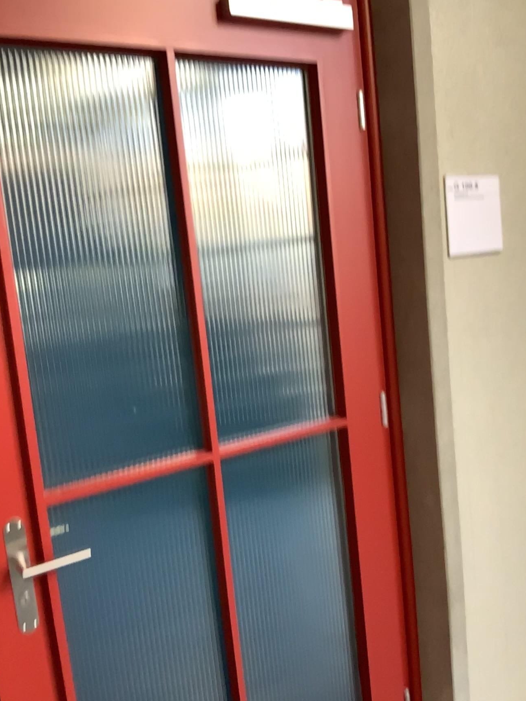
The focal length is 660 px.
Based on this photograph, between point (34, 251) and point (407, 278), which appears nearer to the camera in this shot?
point (34, 251)

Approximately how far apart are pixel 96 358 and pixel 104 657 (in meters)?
0.64

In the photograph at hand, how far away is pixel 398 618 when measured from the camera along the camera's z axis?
6.12 feet

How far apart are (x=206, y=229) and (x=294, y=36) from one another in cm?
51

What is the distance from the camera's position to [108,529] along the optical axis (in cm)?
141

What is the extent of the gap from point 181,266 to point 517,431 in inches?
46.2

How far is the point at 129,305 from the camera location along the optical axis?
4.65 feet

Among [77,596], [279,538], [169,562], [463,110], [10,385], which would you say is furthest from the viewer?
[463,110]

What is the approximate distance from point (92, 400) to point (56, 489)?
0.64 feet

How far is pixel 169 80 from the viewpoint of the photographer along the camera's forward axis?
1.41m

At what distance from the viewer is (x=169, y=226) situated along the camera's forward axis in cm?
144

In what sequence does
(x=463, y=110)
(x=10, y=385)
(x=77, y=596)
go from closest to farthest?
1. (x=10, y=385)
2. (x=77, y=596)
3. (x=463, y=110)

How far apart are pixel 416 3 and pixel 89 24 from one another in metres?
0.82

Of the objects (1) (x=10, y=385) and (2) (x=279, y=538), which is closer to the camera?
(1) (x=10, y=385)

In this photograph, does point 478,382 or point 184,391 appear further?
point 478,382

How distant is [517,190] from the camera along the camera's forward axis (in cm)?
193

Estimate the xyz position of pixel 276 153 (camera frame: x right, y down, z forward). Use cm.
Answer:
(4, -58, 193)

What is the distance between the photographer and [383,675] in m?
1.82

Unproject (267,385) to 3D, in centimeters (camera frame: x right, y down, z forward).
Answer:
(1, 9, 165)

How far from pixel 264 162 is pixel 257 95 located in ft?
0.64

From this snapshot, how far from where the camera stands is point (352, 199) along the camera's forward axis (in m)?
1.69

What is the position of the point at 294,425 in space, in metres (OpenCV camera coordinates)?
(0.08, 0.19, 1.64)

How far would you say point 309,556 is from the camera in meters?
1.70
